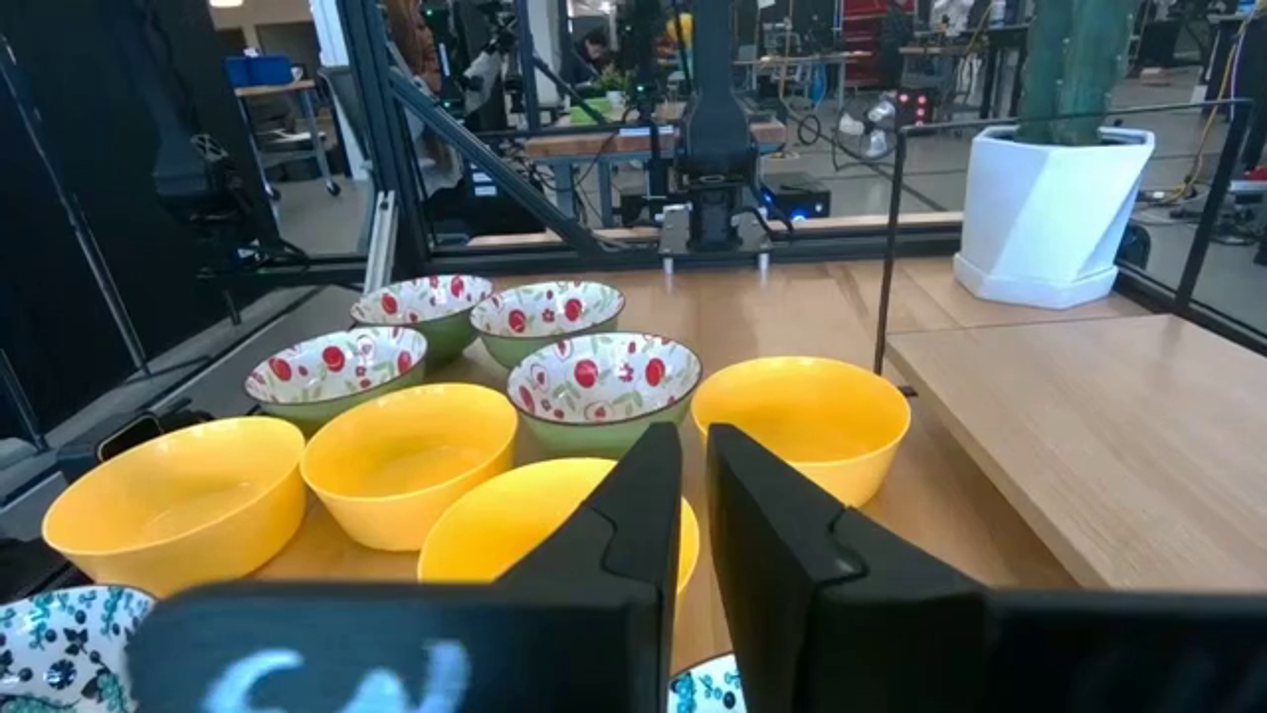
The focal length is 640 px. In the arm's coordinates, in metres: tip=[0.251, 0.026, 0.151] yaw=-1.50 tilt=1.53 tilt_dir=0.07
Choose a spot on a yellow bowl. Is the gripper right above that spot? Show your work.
Yellow bowl: at (420, 444)
Spot straight below the gripper: below the image
Gap right in the image ≈ -0.160 m
Gap up in the image ≈ 0.271 m
Image right, in the arm's axes = (cos(yaw), sin(yaw)) = (cos(-1.50), sin(-1.50)) = (0.071, -0.997)
Image up, in the arm's axes = (-sin(yaw), cos(yaw)) = (0.997, 0.071)
Move = gap right · image right + gap up · image up = -0.160 · (0.071, -0.997) + 0.271 · (0.997, 0.071) = (0.259, 0.179) m
Goal = tip + move = (0.251, 0.026) + (0.259, 0.179) = (0.510, 0.205) m
Length of the move = √(0.259² + 0.179²) = 0.315 m
Lined up (within 0.02 m)? 0.315 ≥ 0.02, so no
